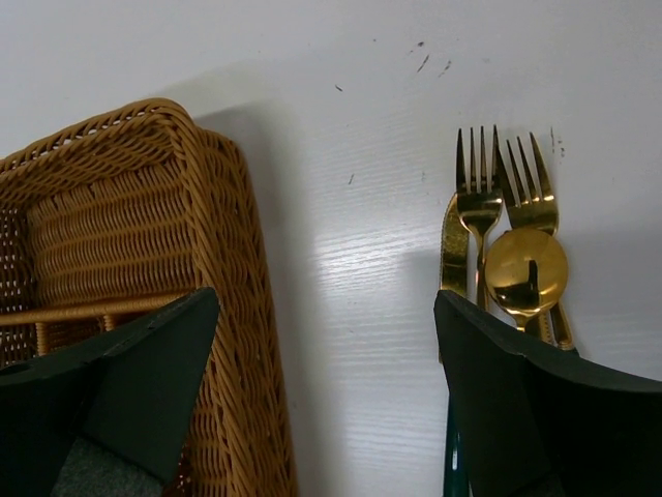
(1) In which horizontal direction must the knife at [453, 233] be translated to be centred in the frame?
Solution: left
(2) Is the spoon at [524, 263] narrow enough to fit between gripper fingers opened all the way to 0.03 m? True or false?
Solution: false
